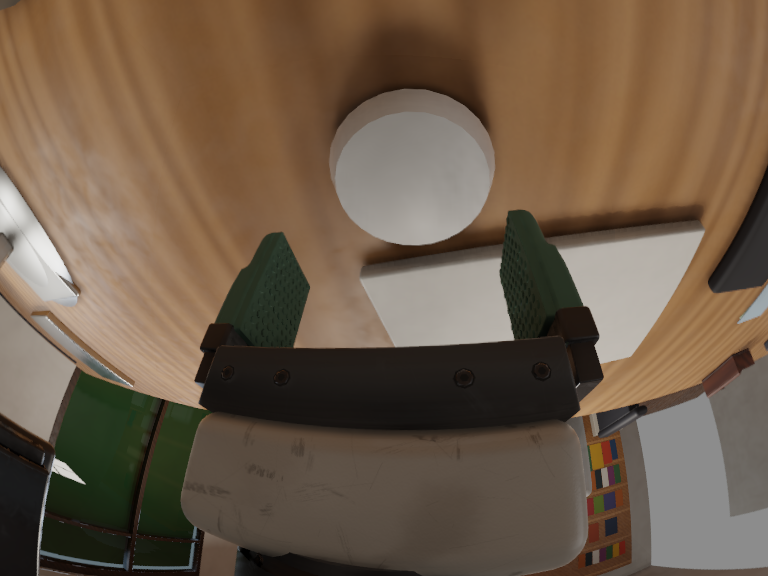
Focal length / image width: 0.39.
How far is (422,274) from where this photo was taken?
0.207m

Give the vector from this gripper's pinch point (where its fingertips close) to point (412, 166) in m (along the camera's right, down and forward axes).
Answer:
(0.007, -0.037, -0.009)

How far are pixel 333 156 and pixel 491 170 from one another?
79 millimetres

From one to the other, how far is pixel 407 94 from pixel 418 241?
0.078 m

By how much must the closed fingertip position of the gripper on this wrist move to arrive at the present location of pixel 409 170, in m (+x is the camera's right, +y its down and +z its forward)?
(0.006, -0.035, -0.008)

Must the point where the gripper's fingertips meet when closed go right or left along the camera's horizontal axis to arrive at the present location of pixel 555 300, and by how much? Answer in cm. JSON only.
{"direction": "right", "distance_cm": 4.4}

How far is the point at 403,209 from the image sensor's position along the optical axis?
5.45 inches

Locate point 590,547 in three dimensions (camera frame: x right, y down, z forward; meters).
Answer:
(2.335, 2.934, 1.828)

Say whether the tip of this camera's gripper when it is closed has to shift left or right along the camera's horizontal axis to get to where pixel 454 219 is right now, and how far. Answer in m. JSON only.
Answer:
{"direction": "right", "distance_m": 0.030}

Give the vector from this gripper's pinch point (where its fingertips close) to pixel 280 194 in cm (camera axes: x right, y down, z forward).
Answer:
(-7.3, -4.5, 4.8)

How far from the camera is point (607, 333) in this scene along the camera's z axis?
0.252m

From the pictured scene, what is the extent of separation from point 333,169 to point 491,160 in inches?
3.09

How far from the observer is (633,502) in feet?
8.123

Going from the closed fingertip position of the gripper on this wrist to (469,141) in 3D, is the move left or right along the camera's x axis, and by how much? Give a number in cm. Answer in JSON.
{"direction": "right", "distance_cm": 3.2}

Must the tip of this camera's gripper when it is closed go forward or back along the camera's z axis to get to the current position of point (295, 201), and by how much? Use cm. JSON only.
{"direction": "forward", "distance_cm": 5.2}

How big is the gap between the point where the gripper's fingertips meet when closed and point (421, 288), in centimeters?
9.2

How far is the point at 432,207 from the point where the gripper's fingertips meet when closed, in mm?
29

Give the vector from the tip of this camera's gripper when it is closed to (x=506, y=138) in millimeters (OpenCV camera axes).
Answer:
(62, -66, 9)

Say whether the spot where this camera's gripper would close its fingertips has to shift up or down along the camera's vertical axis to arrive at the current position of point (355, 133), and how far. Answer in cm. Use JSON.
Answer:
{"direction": "up", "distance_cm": 5.2}

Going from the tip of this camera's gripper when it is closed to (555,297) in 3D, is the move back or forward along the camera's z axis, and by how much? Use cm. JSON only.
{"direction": "back", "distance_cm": 5.4}
